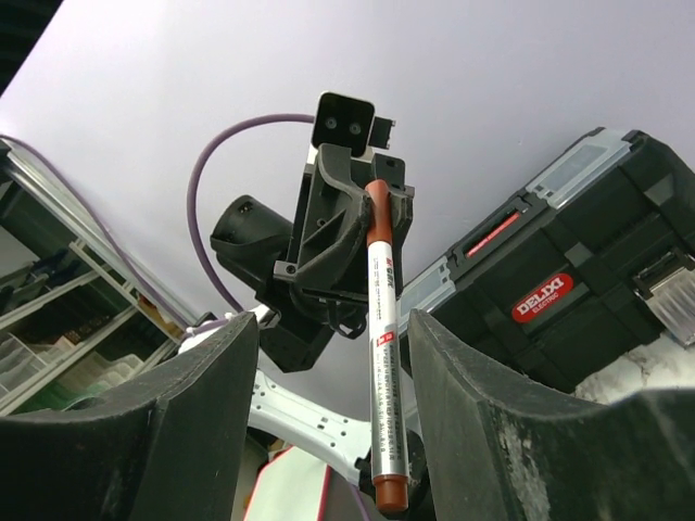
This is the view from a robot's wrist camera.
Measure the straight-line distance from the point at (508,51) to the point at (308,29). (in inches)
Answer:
11.5in
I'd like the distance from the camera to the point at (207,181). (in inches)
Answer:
28.8in
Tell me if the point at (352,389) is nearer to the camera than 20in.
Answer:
no
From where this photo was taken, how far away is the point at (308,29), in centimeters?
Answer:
62.6cm
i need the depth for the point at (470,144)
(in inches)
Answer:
25.6in
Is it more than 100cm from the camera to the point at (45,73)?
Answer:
no
